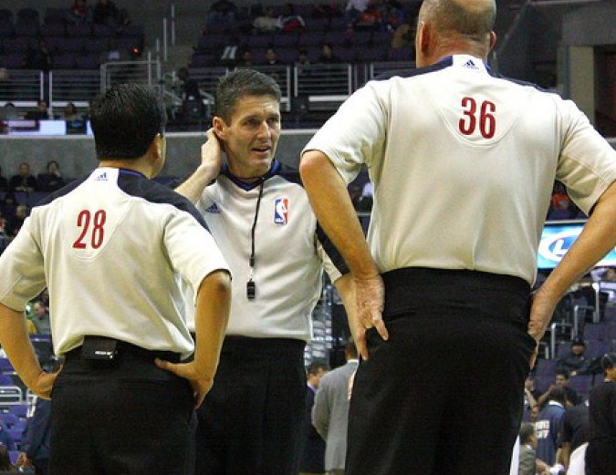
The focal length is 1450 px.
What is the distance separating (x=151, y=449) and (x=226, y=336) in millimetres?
725

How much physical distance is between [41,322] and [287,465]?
14155 millimetres

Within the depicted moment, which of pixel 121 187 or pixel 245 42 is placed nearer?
pixel 121 187

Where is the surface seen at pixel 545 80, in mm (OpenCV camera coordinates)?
(4560, -3017, 27886)

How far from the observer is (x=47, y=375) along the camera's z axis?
4.09 meters

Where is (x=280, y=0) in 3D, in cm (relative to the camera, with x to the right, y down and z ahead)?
(-56, -488, 2985)

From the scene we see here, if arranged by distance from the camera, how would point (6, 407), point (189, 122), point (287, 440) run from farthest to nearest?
point (189, 122) > point (6, 407) > point (287, 440)

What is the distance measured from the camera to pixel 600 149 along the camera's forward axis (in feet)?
12.1

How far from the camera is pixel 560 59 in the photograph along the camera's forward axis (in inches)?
1055

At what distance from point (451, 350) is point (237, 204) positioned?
1.36m

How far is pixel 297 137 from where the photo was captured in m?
23.4

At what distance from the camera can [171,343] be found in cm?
389

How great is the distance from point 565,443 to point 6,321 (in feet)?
29.9

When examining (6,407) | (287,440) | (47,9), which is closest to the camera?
(287,440)

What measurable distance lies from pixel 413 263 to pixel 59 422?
104 cm

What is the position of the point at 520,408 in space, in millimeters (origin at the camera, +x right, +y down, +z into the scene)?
(532, 429, 3635)

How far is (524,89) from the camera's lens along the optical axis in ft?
12.3

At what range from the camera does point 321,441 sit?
1165 cm

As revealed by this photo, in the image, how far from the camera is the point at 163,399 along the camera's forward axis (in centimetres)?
382

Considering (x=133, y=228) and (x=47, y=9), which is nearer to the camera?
(x=133, y=228)

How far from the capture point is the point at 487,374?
11.5ft

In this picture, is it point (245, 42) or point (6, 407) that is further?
point (245, 42)

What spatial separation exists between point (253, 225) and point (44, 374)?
863mm
